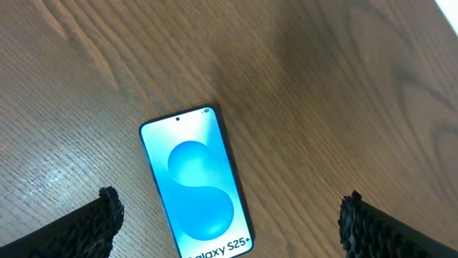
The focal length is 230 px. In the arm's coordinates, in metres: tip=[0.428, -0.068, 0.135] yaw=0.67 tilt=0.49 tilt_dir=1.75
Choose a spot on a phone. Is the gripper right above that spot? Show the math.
Phone: pixel (188, 153)
Going straight down, the gripper lands at: (195, 159)
Error right in the image ≈ -0.006 m
Error up in the image ≈ 0.006 m
Image right, in the arm's axes = (cos(yaw), sin(yaw)) = (cos(0.67), sin(0.67)) = (0.784, 0.621)
Image up, in the arm's axes = (-sin(yaw), cos(yaw)) = (-0.621, 0.784)
Move = error right * image right + error up * image up = -0.006 * (0.784, 0.621) + 0.006 * (-0.621, 0.784) = (-0.008, 0.001) m
Target = tip + move = (0.428, -0.068) + (-0.008, 0.001) = (0.420, -0.067) m
Distance to move = sqrt((-0.008)^2 + 0.001^2) = 0.008 m
Lined up (within 0.02 m)? 0.008 < 0.02, so yes
